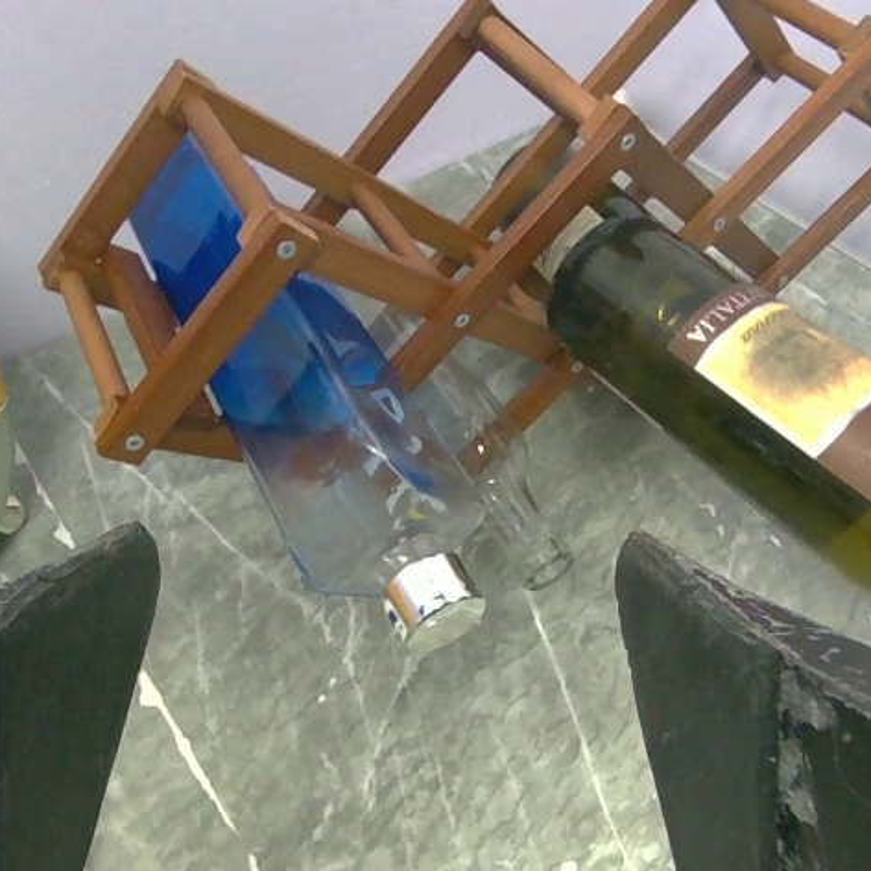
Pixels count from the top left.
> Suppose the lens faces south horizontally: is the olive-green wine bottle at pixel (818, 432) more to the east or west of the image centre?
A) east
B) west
B) west
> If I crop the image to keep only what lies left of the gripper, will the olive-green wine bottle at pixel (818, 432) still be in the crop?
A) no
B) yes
A) no
